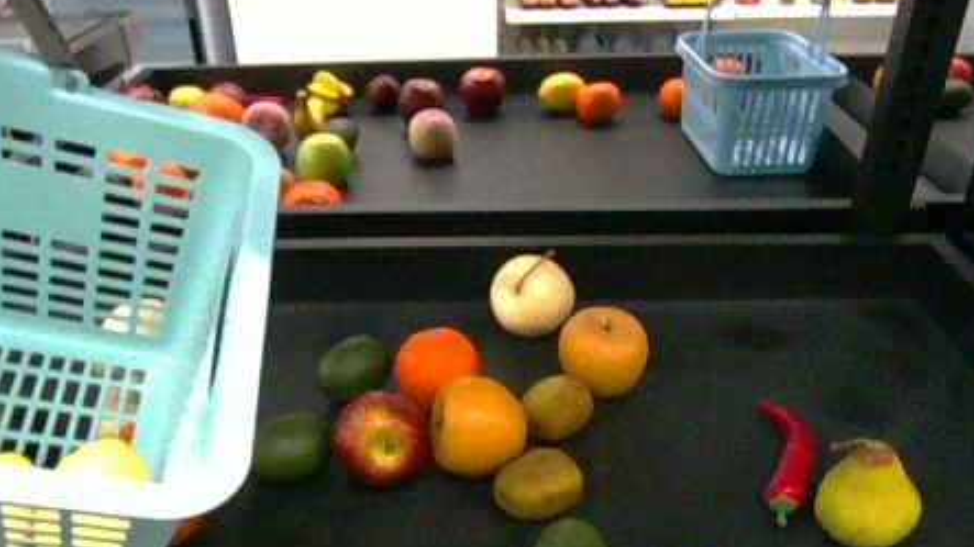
Q1. To shove the blue basket @ <757, 121> toward the middle of the image, which side of it do you press on, right or left?
[1] left
[2] right
A1. 2

Q2. Suppose two copies of the red chilli slid sideways at the same speed in opposite directions. Which way, left or right, is the one that exits the photo last going?
[1] right
[2] left
A2. 2

Q3. If a cloth is pulled across the picture starting from the left edge, which gets covered first: the red chilli or the red apple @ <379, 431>?
[1] the red chilli
[2] the red apple
A3. 2

Q4. From which side of the photo should a sideways-moving cover start so that the lime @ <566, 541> stays visible longer than the red apple, left or right?
[1] left
[2] right
A4. 1

